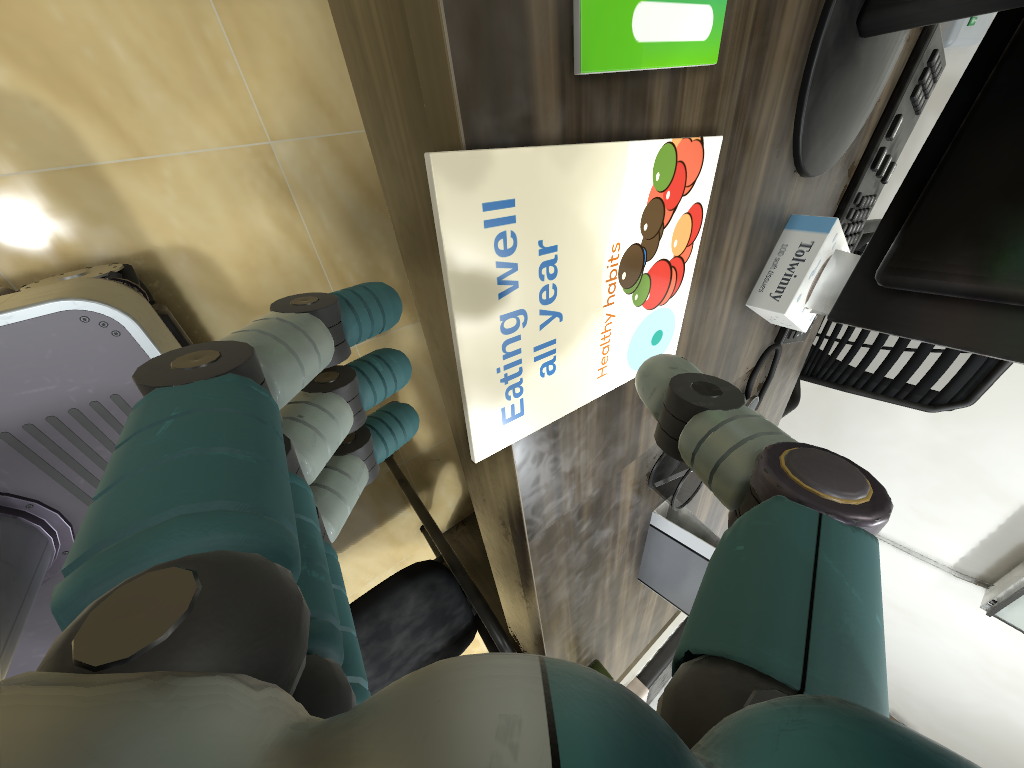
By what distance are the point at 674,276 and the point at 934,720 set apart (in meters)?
3.332

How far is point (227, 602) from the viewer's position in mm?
49

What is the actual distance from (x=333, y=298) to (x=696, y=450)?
0.164 meters

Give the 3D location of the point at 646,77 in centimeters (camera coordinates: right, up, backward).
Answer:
(8.9, 20.4, -24.1)

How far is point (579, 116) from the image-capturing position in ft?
0.731

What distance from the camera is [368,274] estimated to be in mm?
901

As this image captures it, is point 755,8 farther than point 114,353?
No

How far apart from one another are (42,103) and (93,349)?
0.400 meters

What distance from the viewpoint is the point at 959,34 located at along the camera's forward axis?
0.882 metres

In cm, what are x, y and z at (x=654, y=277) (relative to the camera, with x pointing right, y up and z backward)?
(12.9, 9.7, -32.8)

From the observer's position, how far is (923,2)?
0.304 m

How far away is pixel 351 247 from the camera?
85.3cm

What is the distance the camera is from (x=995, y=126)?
1.083ft

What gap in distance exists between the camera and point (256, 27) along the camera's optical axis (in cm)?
62.5

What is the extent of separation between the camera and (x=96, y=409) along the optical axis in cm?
49.7

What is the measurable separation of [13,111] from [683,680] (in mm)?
987

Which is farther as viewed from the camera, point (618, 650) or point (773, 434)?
point (618, 650)

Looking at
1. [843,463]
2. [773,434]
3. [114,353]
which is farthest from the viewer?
[114,353]

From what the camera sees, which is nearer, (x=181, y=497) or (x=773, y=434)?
(x=181, y=497)

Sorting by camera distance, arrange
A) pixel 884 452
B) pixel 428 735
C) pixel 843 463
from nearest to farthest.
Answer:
pixel 428 735, pixel 843 463, pixel 884 452

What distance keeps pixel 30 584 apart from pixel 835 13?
1.078m

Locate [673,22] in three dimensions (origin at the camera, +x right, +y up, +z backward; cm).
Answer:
(10.2, 22.8, -22.8)

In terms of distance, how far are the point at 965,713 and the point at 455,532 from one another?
276.9 centimetres
